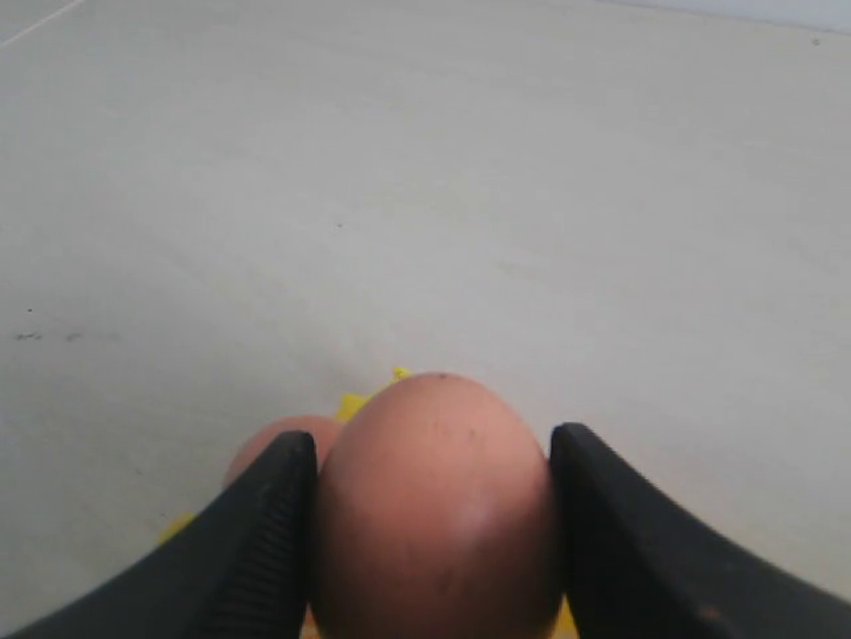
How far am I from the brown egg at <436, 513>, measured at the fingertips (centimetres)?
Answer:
2.8
